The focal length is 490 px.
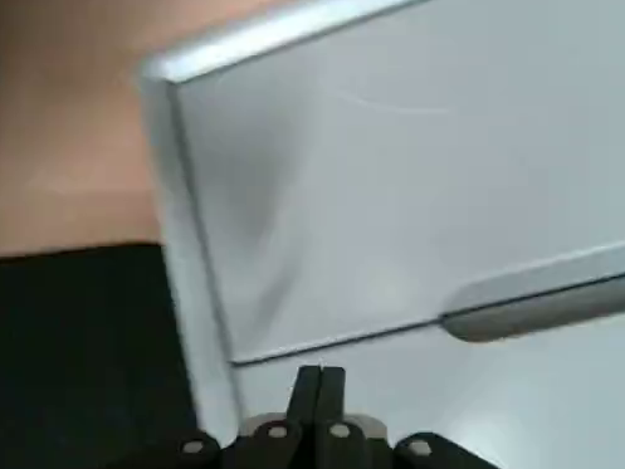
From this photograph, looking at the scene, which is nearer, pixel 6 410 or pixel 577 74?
pixel 577 74

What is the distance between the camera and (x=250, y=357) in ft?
0.778

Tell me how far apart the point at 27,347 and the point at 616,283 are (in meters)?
0.729

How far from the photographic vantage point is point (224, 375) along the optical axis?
0.777ft

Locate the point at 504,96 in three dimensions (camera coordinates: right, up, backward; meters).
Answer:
(0.085, 0.061, -0.210)

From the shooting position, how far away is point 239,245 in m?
0.242

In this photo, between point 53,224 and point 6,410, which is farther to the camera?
point 6,410

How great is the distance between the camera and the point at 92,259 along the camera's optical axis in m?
0.752

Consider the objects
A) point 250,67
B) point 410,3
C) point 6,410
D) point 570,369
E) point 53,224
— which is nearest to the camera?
point 570,369

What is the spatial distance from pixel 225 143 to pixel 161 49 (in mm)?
58

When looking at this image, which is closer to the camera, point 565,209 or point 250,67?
point 565,209

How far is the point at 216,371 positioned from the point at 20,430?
61.3cm

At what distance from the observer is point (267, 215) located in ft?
0.784

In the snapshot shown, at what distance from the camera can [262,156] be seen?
0.792 feet

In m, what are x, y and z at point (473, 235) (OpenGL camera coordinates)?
(0.071, -0.001, -0.211)

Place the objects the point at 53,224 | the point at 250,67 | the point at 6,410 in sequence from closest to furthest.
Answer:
1. the point at 250,67
2. the point at 53,224
3. the point at 6,410

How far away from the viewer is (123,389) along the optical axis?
0.807 m

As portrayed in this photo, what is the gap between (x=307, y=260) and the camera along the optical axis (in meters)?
0.232

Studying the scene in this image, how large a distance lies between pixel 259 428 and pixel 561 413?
0.488 feet

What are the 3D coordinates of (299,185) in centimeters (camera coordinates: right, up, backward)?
(-0.6, 2.3, -23.5)

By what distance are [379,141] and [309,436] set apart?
145 mm

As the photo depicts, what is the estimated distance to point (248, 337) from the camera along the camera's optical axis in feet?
0.781

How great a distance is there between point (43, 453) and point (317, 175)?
0.705 meters
